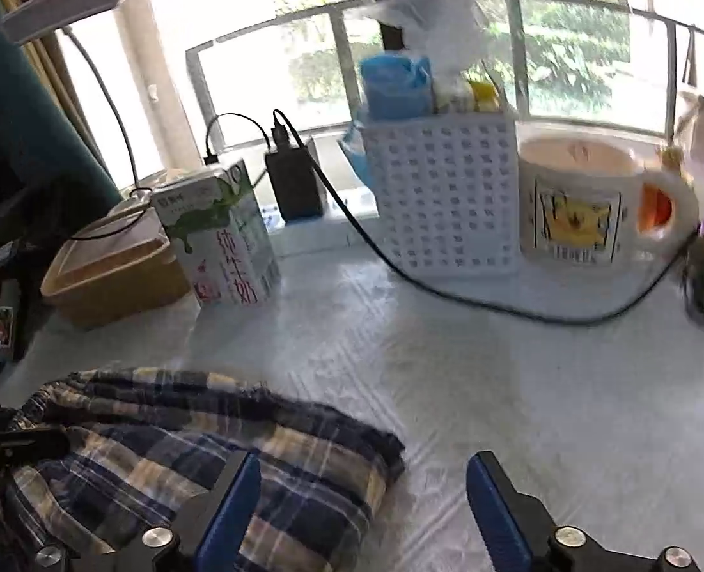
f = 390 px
estimated depth of point (556, 124) ... 1569 mm
closest between point (493, 171) and point (372, 52) ... point (493, 171)
point (320, 448) or point (193, 299) farther away ... point (193, 299)
distance between point (493, 171) and point (320, 448) ... 181 mm
point (279, 478) depth from viewpoint ... 137 mm
point (648, 441) z-depth ... 136 mm
point (279, 478) / point (372, 52) distance ... 1893 mm
